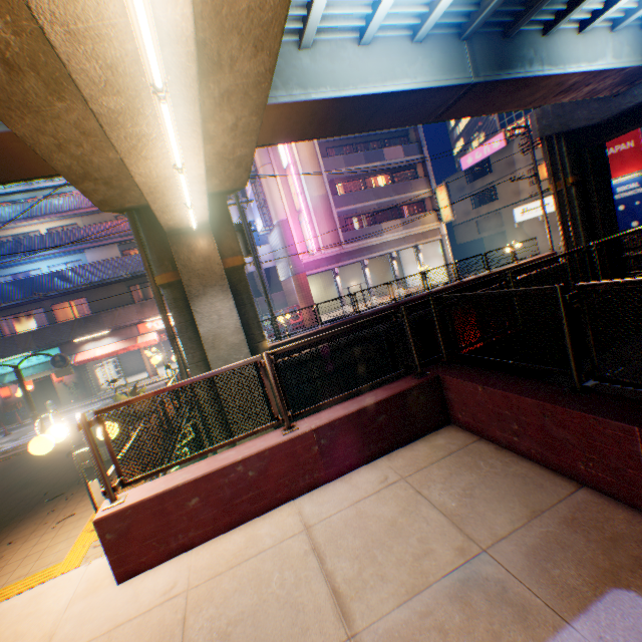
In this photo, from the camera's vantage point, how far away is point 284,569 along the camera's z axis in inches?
144

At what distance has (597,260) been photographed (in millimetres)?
7086

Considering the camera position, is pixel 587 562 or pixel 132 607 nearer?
pixel 587 562

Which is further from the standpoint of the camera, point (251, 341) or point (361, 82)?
point (251, 341)

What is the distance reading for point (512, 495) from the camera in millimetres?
3781

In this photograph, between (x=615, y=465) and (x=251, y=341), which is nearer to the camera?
(x=615, y=465)

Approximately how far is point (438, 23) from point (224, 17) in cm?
790

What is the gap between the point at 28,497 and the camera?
7.81m

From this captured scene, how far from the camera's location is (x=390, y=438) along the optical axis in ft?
17.5

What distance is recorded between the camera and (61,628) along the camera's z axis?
3723 mm

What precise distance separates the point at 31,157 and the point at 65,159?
1.93 metres

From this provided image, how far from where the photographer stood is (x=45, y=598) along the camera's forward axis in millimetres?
4273

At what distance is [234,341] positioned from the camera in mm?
12141

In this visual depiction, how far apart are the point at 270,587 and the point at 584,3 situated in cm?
1625

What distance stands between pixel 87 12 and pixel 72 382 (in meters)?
25.8

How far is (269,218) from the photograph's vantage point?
2769cm

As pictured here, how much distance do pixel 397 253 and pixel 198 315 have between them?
3046 cm

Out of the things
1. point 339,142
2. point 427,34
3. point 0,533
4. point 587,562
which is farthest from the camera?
point 339,142

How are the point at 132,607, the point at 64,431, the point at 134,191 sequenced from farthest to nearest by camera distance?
the point at 134,191 > the point at 64,431 > the point at 132,607

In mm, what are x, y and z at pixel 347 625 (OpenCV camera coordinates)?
(238, 2730, 2879)

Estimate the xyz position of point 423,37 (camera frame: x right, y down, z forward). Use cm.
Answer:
(292, -805, 912)

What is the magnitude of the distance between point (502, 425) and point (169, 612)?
15.4 ft

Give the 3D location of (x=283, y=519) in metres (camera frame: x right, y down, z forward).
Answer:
(-0.53, 2.77, 4.48)
